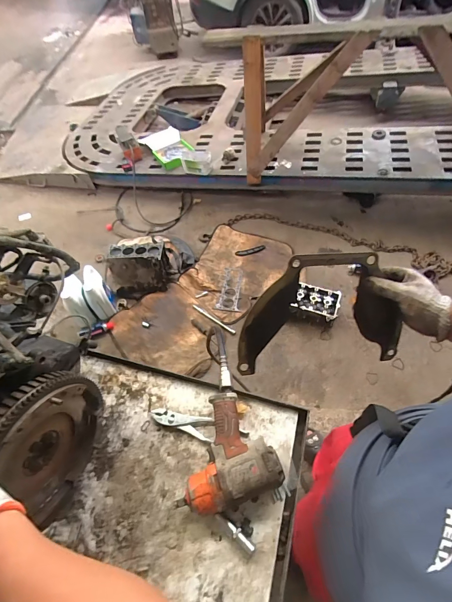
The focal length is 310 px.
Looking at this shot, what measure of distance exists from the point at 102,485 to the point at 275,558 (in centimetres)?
32.3

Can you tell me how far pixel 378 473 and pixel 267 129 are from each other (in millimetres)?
2572

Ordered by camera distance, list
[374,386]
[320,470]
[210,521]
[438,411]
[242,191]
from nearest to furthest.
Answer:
[438,411]
[210,521]
[320,470]
[374,386]
[242,191]

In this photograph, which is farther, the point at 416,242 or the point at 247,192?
the point at 247,192

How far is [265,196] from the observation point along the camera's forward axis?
2.326 meters

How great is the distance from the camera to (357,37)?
1.488 meters

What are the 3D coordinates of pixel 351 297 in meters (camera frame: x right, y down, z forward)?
(0.698, -0.018, 1.740)

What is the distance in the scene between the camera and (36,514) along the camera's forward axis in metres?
0.493

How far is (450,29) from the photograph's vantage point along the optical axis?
4.963ft

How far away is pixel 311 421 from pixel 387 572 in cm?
124.2

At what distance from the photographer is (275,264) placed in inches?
78.91

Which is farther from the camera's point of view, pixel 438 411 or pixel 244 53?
pixel 244 53

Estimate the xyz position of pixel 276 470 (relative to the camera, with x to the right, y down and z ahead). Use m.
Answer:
(0.082, 0.274, 0.505)

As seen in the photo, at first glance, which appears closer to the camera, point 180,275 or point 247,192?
point 180,275

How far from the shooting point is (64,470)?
0.539m

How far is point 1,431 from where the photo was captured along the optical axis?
0.387m

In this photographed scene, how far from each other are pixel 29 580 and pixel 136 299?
1.710 meters

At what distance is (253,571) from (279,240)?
6.010 feet

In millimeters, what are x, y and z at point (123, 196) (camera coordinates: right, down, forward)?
(-848, -869, 2589)

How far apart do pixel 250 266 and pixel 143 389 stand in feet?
4.697

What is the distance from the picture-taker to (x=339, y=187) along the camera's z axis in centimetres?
202.8

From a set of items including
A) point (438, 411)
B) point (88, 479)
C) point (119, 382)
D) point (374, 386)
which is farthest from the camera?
point (374, 386)

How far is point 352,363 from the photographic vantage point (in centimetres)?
162.4
